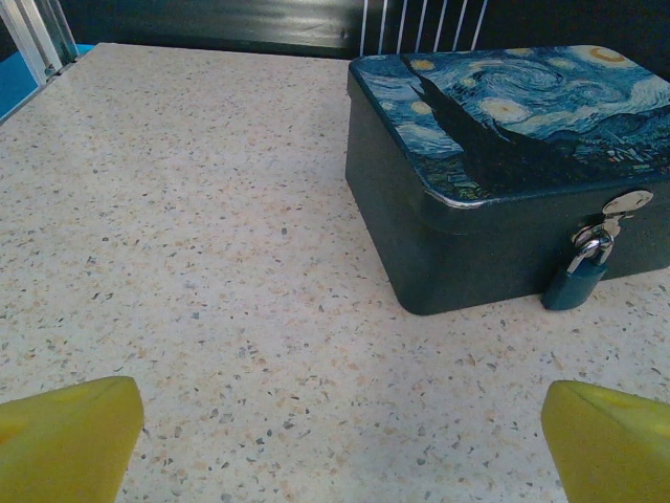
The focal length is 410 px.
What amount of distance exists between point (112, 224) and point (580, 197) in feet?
0.777

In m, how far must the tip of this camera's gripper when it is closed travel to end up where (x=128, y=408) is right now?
0.047

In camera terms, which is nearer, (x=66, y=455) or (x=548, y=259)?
(x=66, y=455)

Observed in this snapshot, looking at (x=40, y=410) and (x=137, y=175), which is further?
(x=137, y=175)

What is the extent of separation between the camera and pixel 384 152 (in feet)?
0.609

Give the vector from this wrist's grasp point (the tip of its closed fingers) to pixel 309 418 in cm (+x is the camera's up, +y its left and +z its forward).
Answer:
(-3.4, 1.2, 7.2)

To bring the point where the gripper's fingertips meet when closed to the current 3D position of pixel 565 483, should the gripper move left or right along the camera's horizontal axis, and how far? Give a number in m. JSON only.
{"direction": "right", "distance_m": 0.047}

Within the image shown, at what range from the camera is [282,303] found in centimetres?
20.3

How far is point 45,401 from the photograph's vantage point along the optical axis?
2.99 inches

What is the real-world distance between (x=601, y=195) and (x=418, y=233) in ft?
0.238

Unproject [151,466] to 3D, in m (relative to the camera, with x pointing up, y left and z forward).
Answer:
(-0.080, 0.068, 0.150)

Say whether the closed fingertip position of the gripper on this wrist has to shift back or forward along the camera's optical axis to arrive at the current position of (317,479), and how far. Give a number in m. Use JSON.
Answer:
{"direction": "forward", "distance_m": 0.057}

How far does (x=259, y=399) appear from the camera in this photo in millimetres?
169

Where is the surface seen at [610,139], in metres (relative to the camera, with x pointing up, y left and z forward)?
(0.049, -0.123, 0.179)

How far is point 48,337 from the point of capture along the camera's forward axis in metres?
0.184

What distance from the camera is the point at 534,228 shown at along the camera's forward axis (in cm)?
16.8

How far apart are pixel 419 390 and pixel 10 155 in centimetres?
30.2

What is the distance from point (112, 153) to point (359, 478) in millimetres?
259

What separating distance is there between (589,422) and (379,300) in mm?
133

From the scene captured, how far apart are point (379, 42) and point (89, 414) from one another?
0.422 meters

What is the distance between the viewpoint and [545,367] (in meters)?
0.186

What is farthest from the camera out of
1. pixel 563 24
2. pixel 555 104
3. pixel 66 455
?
pixel 563 24

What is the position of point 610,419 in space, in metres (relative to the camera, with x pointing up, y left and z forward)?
(-0.030, -0.049, 0.071)

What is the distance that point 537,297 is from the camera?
0.213 m

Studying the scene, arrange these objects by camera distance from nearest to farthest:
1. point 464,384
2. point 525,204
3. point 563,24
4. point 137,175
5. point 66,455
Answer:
point 66,455 < point 525,204 < point 464,384 < point 137,175 < point 563,24

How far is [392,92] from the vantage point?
19.9cm
